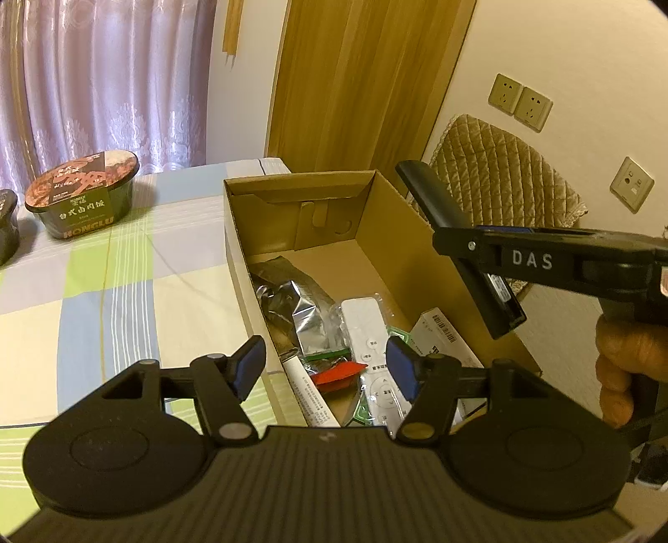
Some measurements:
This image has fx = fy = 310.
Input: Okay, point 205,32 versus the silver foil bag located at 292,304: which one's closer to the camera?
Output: silver foil bag located at 292,304
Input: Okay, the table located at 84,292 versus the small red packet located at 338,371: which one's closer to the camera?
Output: small red packet
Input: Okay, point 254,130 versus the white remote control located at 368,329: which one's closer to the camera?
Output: white remote control located at 368,329
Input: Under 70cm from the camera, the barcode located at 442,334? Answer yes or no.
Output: yes
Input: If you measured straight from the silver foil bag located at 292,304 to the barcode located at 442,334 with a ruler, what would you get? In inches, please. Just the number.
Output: 6.2
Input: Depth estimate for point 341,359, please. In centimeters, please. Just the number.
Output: 27.9
